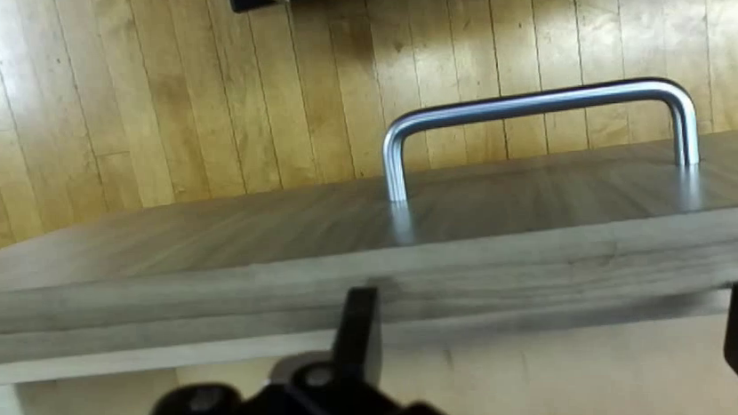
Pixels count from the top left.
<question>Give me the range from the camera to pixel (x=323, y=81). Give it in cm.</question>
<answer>About 98.2 centimetres.</answer>
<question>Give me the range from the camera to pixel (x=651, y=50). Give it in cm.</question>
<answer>About 89.1 centimetres.</answer>
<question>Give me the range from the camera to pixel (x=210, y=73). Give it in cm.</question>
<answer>About 100.9 centimetres.</answer>
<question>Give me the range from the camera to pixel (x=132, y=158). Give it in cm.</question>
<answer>About 105.9 centimetres.</answer>
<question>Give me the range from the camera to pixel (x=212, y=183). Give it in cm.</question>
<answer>About 104.5 centimetres.</answer>
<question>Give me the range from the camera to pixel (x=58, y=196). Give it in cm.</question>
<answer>About 109.4 centimetres.</answer>
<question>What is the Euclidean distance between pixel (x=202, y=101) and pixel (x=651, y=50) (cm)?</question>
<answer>About 65.8 centimetres.</answer>
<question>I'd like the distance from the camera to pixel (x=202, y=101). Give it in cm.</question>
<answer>About 102.1 centimetres.</answer>
